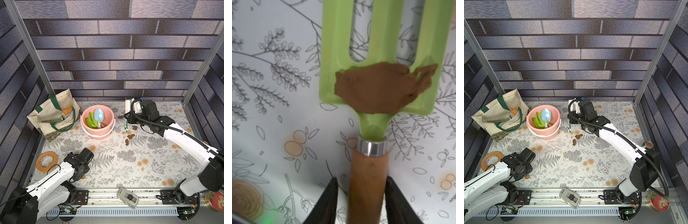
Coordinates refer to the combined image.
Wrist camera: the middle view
Is the trowel at [382, 38] less than 4cm from the camera? Write 1 for yes and 0 for no.
0
Is the surface at [272, 74] less than 4.7cm from the camera? Write 1 for yes and 0 for no.
0
Is the surface at [451, 64] less than 17cm from the camera? Write 1 for yes and 0 for no.
1
